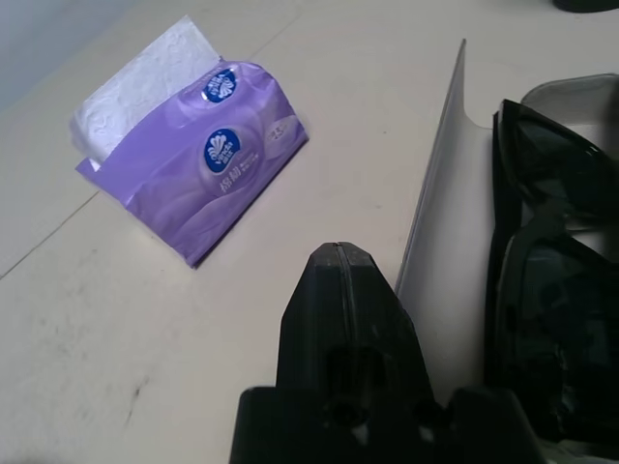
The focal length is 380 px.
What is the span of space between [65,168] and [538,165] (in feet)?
1.51

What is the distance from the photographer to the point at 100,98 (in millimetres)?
215

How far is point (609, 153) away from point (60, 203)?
0.43 meters

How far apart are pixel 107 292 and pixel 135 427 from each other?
0.347 feet

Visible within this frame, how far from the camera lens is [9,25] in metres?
1.05

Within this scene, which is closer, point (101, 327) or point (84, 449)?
point (84, 449)

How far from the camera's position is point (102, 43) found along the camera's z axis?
72.3cm

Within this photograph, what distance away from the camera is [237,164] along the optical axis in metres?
0.22

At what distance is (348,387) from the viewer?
75 mm

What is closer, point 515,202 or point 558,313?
point 558,313

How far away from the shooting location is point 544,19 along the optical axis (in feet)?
0.75

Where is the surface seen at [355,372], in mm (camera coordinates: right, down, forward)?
(9, 28, 75)

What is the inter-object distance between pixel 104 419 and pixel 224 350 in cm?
7.6

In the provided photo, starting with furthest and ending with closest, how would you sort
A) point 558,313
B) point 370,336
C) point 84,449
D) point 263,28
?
point 263,28 → point 84,449 → point 558,313 → point 370,336

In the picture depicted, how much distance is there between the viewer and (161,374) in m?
0.20

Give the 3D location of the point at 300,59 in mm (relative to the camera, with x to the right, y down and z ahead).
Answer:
(-8, -153, 333)

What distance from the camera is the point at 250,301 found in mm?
201

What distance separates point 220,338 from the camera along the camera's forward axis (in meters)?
0.20

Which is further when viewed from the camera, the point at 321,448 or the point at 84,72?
the point at 84,72

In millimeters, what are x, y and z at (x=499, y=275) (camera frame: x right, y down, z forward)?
(60, 14, 118)

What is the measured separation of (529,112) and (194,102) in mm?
172

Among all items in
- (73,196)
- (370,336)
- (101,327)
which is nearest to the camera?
(370,336)

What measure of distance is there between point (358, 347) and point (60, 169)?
46.8 cm
